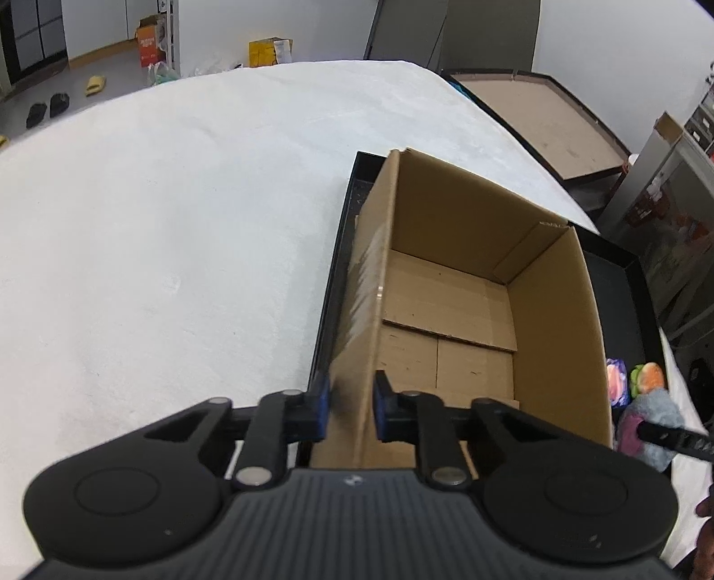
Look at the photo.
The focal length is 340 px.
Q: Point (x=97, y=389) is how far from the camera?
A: 17.4 cm.
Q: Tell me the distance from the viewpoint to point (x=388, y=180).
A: 17.7 cm.
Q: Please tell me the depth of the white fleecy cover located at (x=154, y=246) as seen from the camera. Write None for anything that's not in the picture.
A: 24.6 cm.
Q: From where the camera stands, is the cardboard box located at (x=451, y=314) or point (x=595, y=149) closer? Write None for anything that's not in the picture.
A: The cardboard box located at (x=451, y=314).
